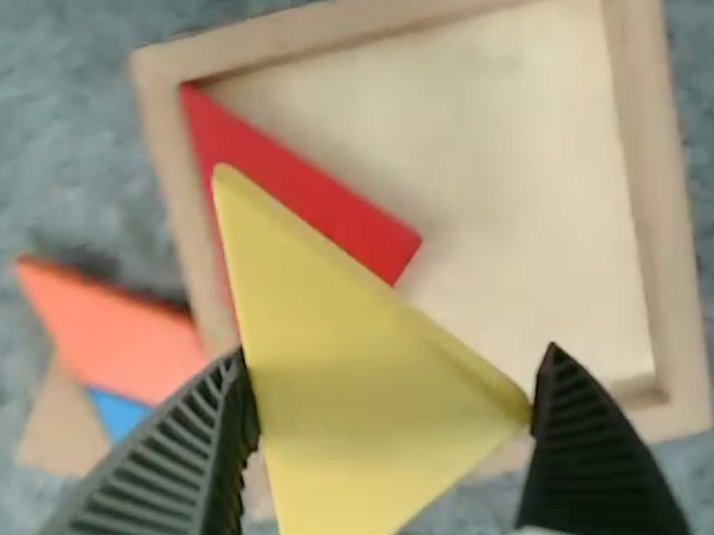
**Tell me if pixel (691, 119) is farther away than the yellow triangle at (346, 440).**
yes

**Tell me how far into the scene the red triangle at (305, 196) sits, measured from the camera. Reply in plain English.**
The depth of the red triangle at (305, 196) is 0.157 m.

**Given 0.38 m, is pixel (424, 97) nearer the camera than that?**
yes

**Quick one: depth of pixel (584, 380)? Reply in plain English.**
Measured from the camera, pixel (584, 380) is 0.110 m away.

**Pick the farther one: pixel (181, 436) or pixel (471, 96). Reply in plain English.**
Between pixel (181, 436) and pixel (471, 96), the object deeper in the scene is pixel (471, 96).

**Going by depth from the camera, is pixel (379, 188) the nearer one relative to pixel (324, 271)?**
no

**Measure how far the yellow triangle at (346, 440) and the red triangle at (305, 196) are from each other. Reply in plain English.**
The 3D distance between the yellow triangle at (346, 440) and the red triangle at (305, 196) comes to 0.065 m.

